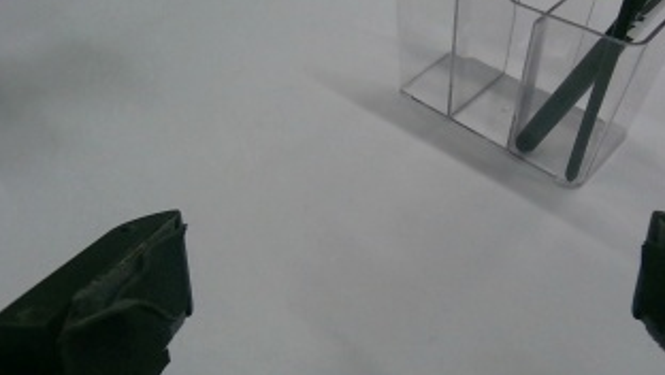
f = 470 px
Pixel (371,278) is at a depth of 21.6 centimeters.
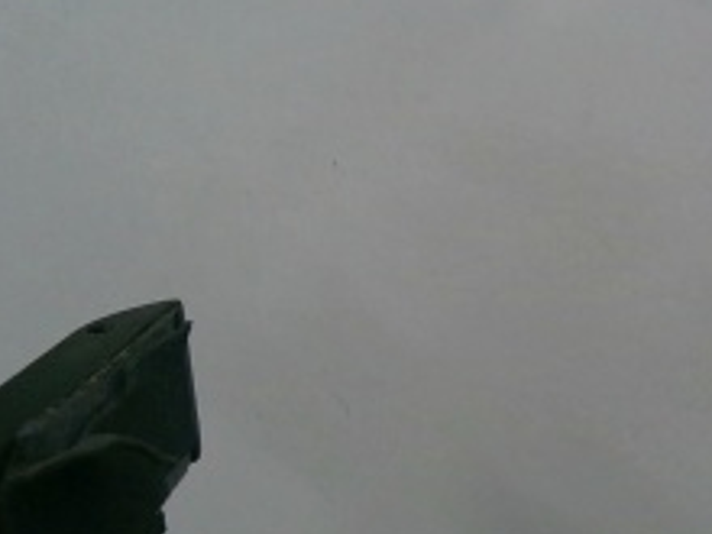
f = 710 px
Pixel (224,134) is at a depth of 23.4 centimeters.
